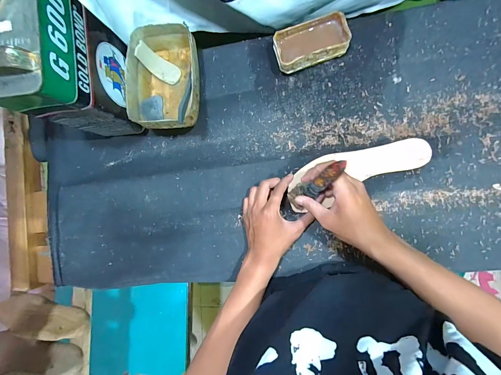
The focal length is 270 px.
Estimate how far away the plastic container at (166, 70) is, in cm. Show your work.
Endpoints: (162, 24), (162, 129)
Physical size ≈ 19.8 cm
Size in the image = 129 - 24 = 105 px
Depth = focal length × physical size / size in the image = 270 × 19.8 / 105 = 50.9 cm
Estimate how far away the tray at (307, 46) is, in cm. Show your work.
Endpoints: (275, 55), (349, 29)
Physical size ≈ 14.2 cm
Size in the image = √((349 - 275)² + (55 - 29)²) = 78 px
Depth = focal length × physical size / size in the image = 270 × 14.2 / 78 = 49.2 cm
